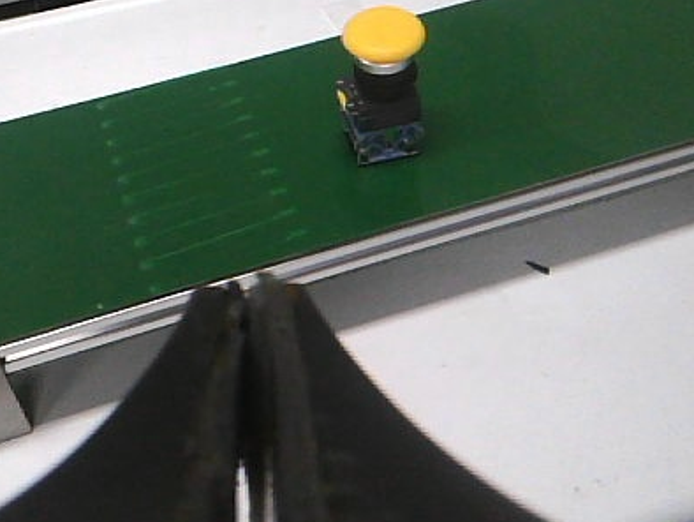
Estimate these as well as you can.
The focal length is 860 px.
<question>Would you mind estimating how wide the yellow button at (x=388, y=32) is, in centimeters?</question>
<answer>3.8 cm</answer>
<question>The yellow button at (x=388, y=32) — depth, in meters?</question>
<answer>0.403 m</answer>
